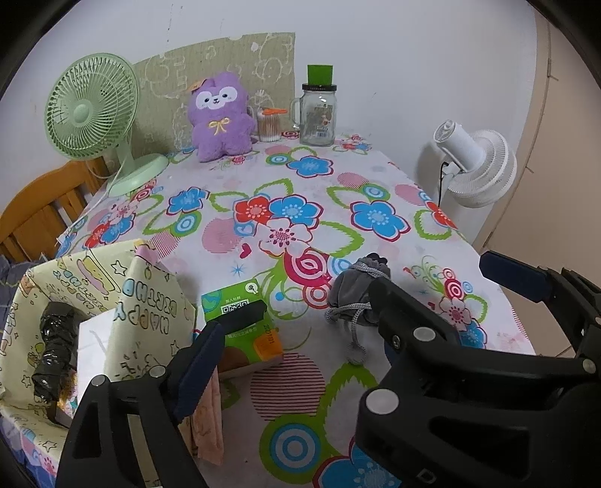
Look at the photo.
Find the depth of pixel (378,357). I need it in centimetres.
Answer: 17 cm.
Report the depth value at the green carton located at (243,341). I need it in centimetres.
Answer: 16 cm.
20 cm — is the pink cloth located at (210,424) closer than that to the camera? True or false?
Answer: True.
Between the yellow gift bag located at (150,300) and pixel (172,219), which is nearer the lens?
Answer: The yellow gift bag located at (150,300).
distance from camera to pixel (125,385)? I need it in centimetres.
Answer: 6 cm.
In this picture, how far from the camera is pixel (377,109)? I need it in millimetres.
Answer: 531 mm.
